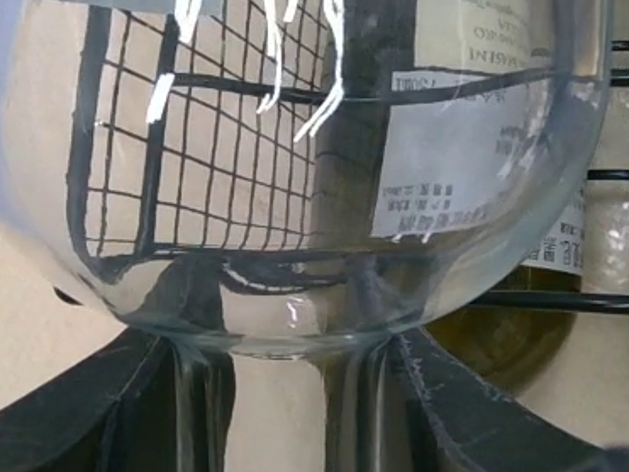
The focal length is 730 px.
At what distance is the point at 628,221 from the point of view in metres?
0.182

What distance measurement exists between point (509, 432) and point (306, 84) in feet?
0.164

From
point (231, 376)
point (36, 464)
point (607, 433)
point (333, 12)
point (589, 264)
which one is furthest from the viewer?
point (607, 433)

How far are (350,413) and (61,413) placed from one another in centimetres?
4.5

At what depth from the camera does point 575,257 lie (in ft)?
0.616

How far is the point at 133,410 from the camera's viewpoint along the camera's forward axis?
3.51 inches

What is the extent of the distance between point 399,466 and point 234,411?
36 millimetres

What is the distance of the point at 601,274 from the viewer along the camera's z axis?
18.7 centimetres

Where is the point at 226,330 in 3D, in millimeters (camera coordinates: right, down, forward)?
(-13, 13, 106)

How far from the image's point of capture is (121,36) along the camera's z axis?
0.096 metres

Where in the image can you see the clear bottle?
(273,106)

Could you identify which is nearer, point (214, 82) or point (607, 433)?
point (214, 82)

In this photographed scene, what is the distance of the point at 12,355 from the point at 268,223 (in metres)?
0.261

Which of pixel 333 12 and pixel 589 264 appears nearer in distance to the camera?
pixel 333 12

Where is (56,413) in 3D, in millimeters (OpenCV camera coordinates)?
(-30, 20, 86)

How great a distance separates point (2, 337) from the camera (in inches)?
12.92

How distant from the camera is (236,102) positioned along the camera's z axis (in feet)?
0.319

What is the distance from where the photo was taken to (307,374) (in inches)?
4.45
